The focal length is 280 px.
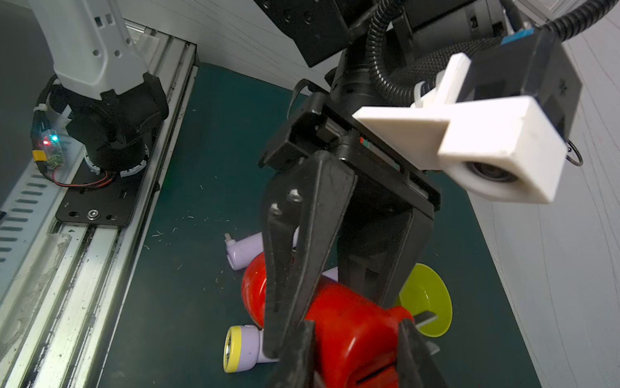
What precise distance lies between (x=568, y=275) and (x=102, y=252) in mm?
798

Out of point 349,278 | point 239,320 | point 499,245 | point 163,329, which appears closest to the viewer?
point 349,278

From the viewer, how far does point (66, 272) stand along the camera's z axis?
36.9 cm

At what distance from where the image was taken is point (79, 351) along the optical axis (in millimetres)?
340

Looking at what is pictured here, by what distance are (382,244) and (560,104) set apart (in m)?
0.095

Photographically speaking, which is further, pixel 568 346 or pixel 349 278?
pixel 568 346

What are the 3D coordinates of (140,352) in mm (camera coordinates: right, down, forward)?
(-188, 167, 356)

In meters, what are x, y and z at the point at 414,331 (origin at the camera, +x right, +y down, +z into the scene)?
(0.033, 0.040, 0.084)

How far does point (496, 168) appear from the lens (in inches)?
3.01

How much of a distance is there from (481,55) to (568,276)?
66.0 cm

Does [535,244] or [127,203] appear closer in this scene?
[127,203]

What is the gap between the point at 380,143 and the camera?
13.7 centimetres

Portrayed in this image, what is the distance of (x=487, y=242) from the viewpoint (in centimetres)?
67.9

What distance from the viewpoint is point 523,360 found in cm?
54.1

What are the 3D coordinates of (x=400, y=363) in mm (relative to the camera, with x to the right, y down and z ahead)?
(27, 46, 80)

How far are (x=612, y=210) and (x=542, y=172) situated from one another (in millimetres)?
629

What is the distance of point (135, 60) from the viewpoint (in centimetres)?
32.5

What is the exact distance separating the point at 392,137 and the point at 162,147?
0.458m

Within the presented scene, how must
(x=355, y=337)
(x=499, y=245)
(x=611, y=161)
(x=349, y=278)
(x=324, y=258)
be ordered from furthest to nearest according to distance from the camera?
(x=499, y=245) > (x=611, y=161) > (x=349, y=278) > (x=324, y=258) > (x=355, y=337)

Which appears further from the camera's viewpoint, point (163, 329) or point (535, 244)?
point (535, 244)

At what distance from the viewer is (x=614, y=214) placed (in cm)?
43.8

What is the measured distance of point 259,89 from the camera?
65.2 centimetres

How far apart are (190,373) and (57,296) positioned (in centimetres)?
16.4
